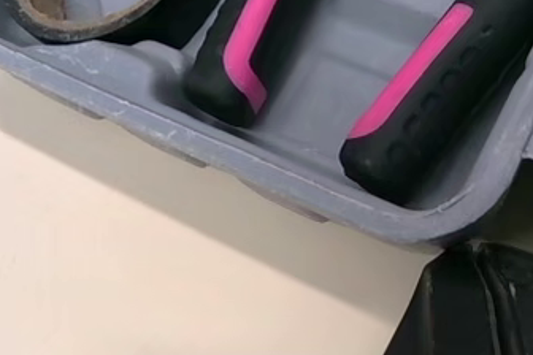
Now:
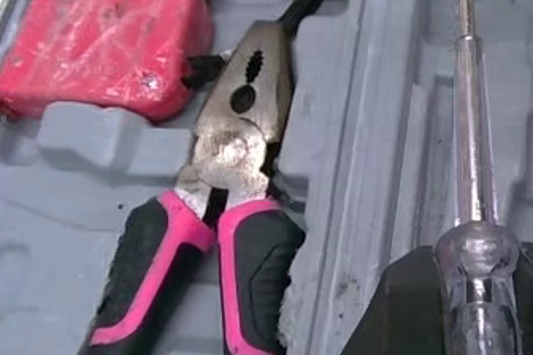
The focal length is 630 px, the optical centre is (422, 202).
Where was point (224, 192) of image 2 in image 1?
out of view
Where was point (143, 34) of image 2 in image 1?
out of view
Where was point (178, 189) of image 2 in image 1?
out of view
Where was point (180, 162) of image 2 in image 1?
out of view
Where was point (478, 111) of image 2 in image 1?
out of view
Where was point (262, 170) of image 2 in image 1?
out of view
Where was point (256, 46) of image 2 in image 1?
out of view
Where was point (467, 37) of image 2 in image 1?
out of view
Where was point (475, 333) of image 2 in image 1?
out of view
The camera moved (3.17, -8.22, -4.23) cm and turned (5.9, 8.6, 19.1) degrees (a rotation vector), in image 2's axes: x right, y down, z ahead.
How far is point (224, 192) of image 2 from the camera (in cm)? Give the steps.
Same point in image 1: out of view, so can't triangulate
Depth ≈ 17.3 cm
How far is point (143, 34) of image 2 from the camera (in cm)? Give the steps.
Same point in image 1: out of view, so can't triangulate
Depth ≈ 19.1 cm
